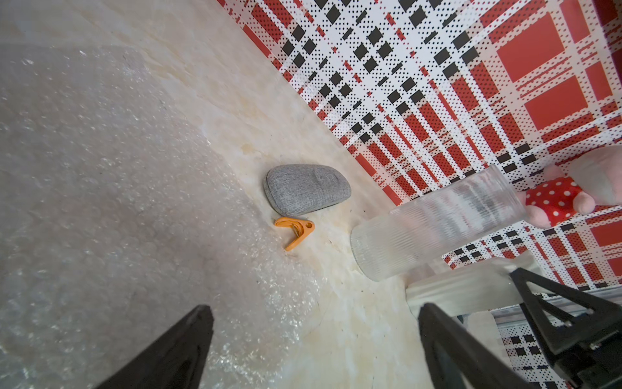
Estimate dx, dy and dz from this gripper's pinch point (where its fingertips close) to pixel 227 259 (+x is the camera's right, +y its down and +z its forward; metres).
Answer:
(-0.075, 0.004, 0.094)

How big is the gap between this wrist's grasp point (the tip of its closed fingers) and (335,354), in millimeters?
167

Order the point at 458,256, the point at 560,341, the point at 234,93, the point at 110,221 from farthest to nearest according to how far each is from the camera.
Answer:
the point at 458,256 > the point at 234,93 > the point at 560,341 > the point at 110,221

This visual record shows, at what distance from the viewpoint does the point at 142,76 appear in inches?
8.53

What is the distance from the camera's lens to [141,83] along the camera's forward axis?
21.4 cm

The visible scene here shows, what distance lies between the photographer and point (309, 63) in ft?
1.539

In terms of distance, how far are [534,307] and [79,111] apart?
0.454 meters

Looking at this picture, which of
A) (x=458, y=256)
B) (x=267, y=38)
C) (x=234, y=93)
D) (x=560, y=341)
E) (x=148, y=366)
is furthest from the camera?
(x=458, y=256)

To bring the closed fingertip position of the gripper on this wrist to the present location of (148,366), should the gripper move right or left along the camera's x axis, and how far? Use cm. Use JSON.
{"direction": "left", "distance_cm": 4.7}

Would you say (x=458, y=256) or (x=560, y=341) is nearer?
(x=560, y=341)

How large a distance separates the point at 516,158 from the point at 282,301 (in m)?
0.570

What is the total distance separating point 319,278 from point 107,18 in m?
0.341

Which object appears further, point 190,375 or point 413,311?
point 413,311

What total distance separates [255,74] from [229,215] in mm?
268

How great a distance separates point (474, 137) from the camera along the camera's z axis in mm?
475

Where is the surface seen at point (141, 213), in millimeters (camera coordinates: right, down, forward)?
(-128, 15, 162)

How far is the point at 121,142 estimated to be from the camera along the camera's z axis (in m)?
0.175

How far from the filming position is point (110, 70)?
197mm

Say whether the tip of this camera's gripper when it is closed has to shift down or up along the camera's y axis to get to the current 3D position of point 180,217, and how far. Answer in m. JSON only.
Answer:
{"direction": "up", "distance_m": 0.031}

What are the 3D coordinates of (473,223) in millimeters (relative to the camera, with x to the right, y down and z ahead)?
(186, 34, 253)

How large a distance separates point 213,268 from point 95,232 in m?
0.078

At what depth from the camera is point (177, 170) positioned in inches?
7.72

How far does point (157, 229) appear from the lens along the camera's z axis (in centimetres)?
16.4

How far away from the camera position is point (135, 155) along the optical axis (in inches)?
7.01

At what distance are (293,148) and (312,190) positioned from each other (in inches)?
4.30

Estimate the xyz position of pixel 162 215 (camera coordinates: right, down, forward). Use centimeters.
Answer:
(-11.9, 1.7, 17.1)

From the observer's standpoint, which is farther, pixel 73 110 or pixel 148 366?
pixel 73 110
